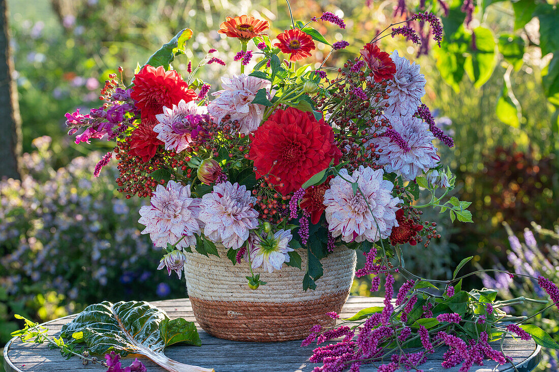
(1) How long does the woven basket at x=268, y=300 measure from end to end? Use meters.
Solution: 0.244m
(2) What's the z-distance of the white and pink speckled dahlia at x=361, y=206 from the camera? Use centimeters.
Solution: 105.7cm
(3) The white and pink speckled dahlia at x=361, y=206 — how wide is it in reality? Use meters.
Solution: 0.108m
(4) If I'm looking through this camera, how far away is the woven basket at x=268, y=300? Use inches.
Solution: 46.1in
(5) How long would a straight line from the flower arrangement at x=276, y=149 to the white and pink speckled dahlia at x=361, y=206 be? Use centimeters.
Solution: 14.2cm
